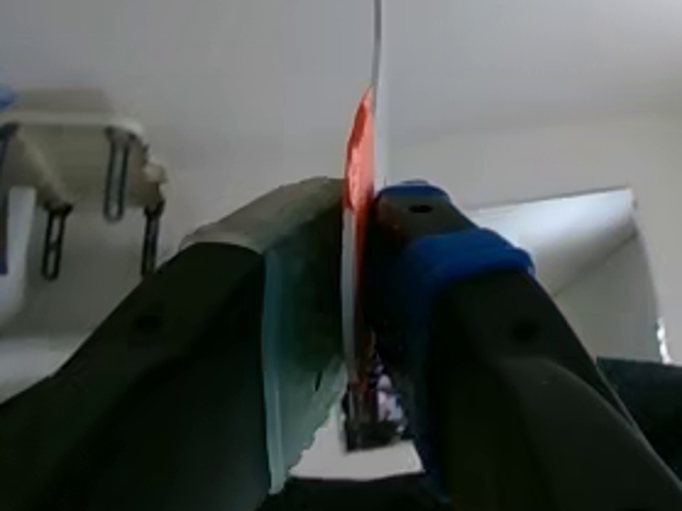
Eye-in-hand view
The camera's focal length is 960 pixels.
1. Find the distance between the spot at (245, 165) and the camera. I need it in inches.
101.0
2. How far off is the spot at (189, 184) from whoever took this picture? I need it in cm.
255.4
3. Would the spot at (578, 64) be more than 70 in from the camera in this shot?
Yes.
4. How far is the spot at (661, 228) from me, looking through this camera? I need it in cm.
245.1
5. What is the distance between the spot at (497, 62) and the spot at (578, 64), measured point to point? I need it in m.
0.202
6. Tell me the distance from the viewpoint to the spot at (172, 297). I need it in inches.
3.7
